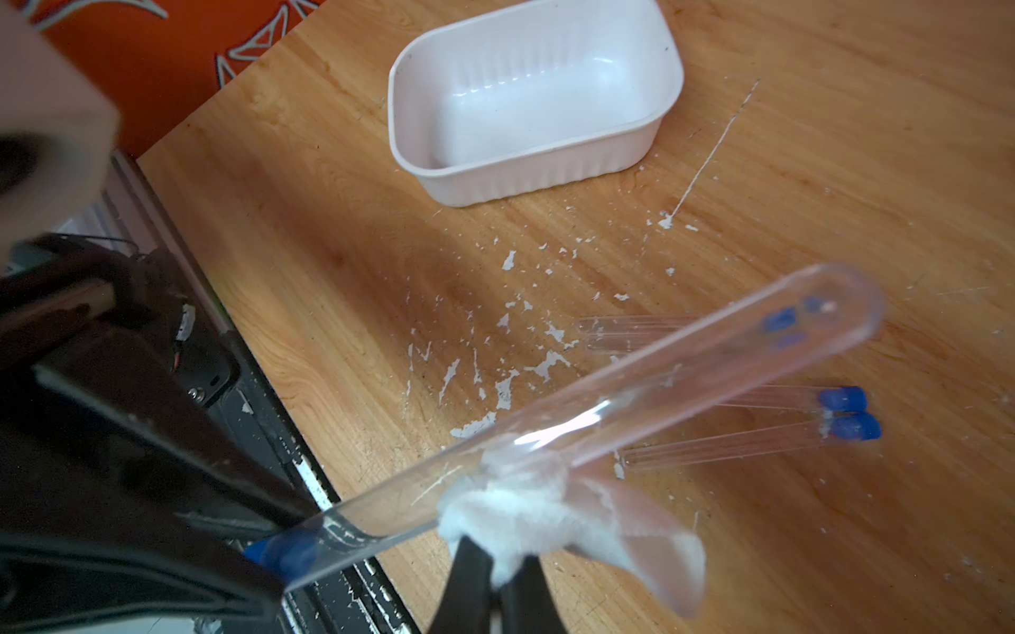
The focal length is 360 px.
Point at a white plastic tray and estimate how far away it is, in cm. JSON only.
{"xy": [533, 93], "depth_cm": 38.2}
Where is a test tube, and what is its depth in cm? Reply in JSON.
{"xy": [847, 428], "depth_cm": 23.2}
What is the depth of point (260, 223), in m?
0.399
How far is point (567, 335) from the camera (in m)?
0.295
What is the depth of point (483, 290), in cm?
32.3
